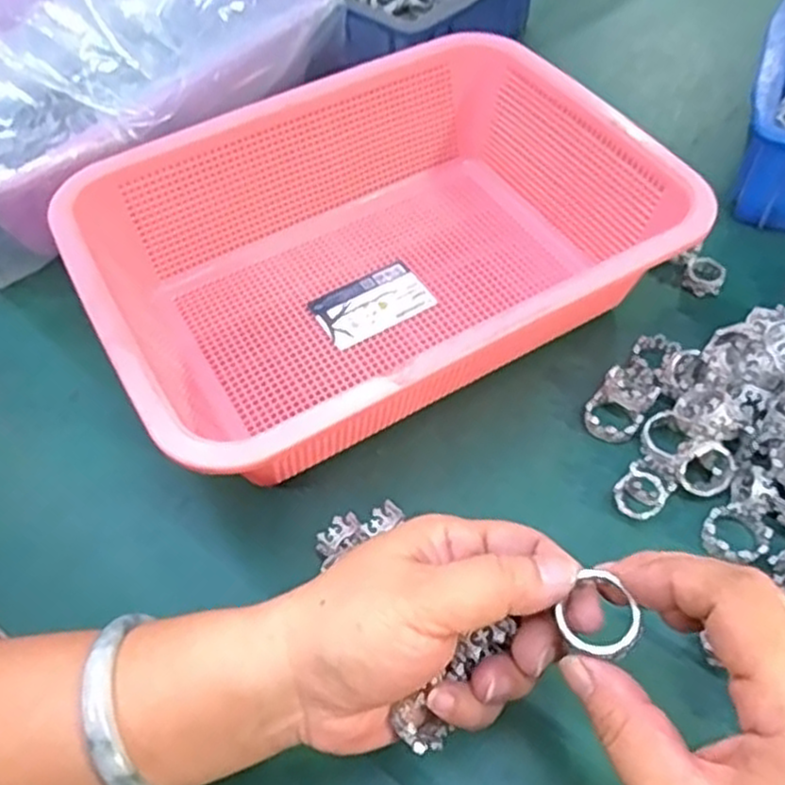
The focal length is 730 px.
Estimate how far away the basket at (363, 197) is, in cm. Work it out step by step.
Endpoints: (141, 422), (676, 154)
True size ≈ 33.6 cm
Size in pixels = √((676 - 141)² + (422 - 154)²) = 598 px
Distance = focal length × true size / size in pixels = 730 × 33.6 / 598 = 41.0 cm
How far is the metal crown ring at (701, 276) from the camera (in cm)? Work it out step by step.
Endpoints: (682, 276), (726, 276)
True size ≈ 2.6 cm
Size in pixels = 726 - 682 = 44 px
Distance = focal length × true size / size in pixels = 730 × 2.6 / 44 = 43.1 cm
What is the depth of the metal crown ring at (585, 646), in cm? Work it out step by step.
Endpoints: (597, 568), (597, 658)
True size ≈ 3.0 cm
Size in pixels = 658 - 568 = 90 px
Distance = focal length × true size / size in pixels = 730 × 3.0 / 90 = 24.3 cm
